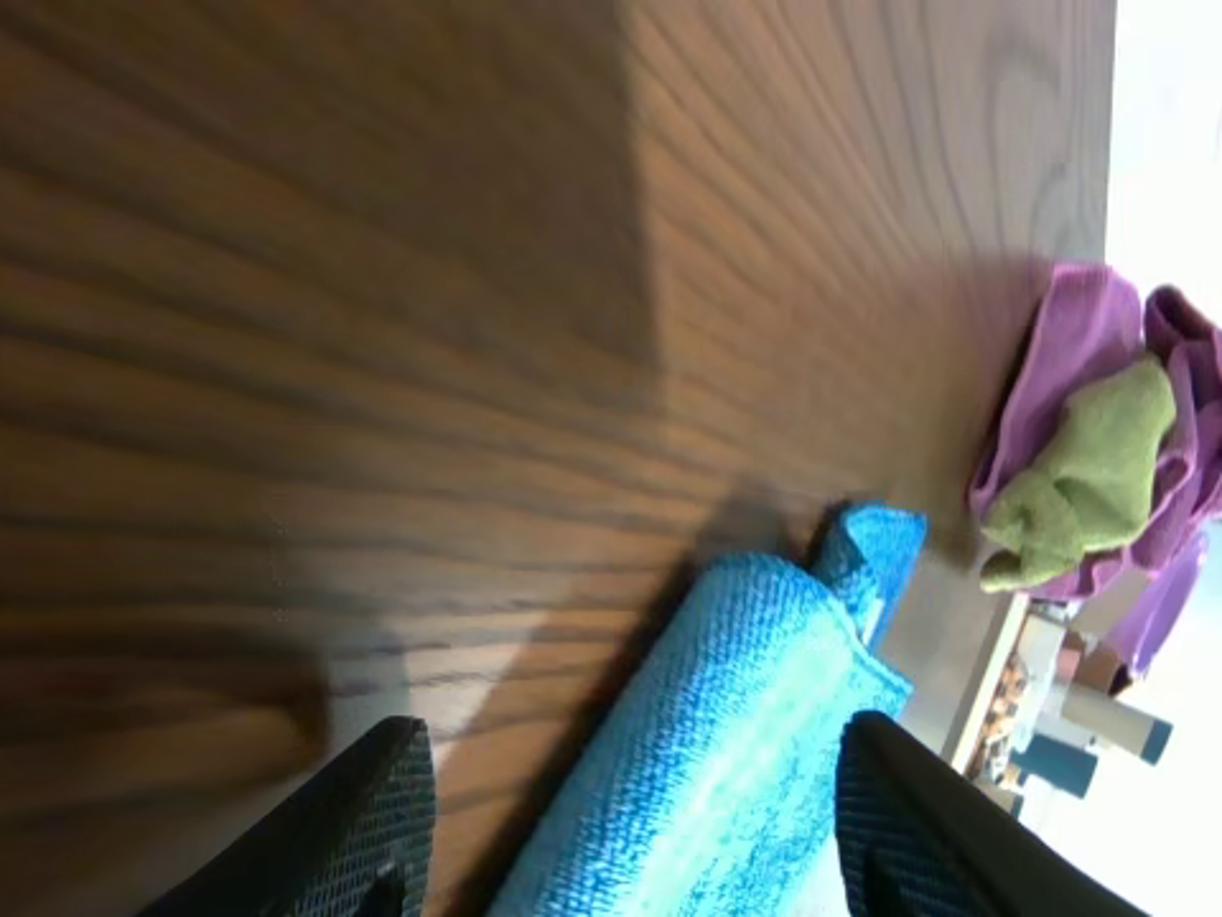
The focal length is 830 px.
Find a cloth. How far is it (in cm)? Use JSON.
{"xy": [1067, 510], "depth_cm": 39.9}
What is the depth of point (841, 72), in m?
0.15
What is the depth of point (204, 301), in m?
0.07
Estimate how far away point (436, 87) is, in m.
0.08
